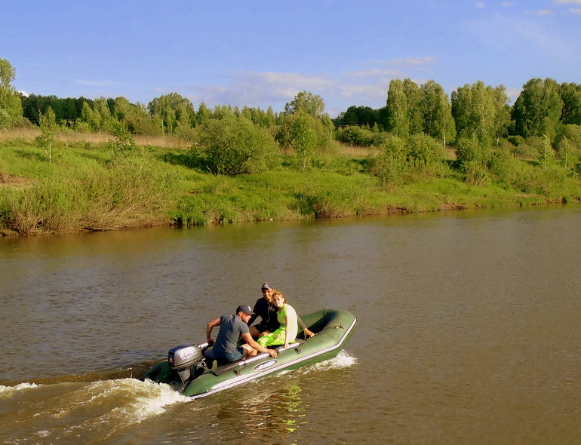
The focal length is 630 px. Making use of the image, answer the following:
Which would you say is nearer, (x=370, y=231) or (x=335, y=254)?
(x=335, y=254)

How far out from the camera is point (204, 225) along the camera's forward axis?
98.5 feet

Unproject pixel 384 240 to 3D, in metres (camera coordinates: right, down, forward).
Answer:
(3.59, 0.67, 24.33)

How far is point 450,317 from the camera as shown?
12.9 meters

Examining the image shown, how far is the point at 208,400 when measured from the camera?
8501mm

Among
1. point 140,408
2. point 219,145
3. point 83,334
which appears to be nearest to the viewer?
point 140,408

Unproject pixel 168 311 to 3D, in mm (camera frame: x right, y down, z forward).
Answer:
(-2590, 1881, 13371)

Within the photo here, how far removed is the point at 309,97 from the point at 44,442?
2655 inches

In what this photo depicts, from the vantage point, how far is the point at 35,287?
15.8 metres

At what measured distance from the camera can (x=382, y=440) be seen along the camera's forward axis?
24.5 ft

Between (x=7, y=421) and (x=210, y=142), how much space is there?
102ft

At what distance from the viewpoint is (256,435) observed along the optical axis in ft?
24.8

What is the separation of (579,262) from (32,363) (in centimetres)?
1523

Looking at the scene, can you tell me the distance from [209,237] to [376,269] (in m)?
9.58

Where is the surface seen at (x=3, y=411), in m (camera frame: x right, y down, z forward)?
(-3.60, 2.37, 7.85)

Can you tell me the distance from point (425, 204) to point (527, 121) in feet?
106

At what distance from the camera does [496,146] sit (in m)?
58.1

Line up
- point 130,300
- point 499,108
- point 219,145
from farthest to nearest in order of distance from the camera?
point 499,108 > point 219,145 > point 130,300

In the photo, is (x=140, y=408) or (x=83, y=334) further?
(x=83, y=334)

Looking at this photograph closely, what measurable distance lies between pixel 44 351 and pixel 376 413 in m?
5.79

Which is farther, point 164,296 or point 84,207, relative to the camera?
point 84,207

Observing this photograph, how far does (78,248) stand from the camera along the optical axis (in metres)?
22.5

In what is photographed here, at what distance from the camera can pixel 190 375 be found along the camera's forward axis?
8570 millimetres
